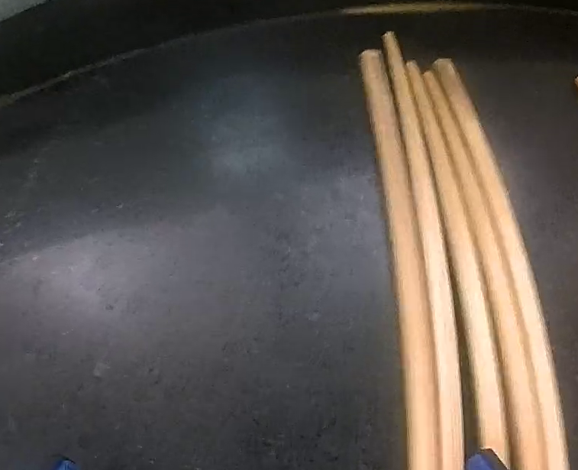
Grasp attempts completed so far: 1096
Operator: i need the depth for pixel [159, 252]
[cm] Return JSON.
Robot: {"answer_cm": 16.3}
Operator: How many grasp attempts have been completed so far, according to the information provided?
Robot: A total of 1096 grasp attempts have been completed so far.
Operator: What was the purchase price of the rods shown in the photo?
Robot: Cannot be determined from the photo.
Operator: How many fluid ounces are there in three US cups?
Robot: There are 24 US fluid ounces in three US cups.
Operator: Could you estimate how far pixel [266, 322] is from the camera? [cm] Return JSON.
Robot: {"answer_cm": 14.9}
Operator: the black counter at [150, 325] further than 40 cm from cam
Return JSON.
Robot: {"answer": false}
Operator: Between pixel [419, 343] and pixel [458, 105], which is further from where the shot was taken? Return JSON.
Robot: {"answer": "pixel [458, 105]"}
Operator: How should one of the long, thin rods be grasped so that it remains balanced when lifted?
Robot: Gently, near its midpoint.
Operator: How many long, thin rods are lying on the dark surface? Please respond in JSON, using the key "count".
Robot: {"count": 5}
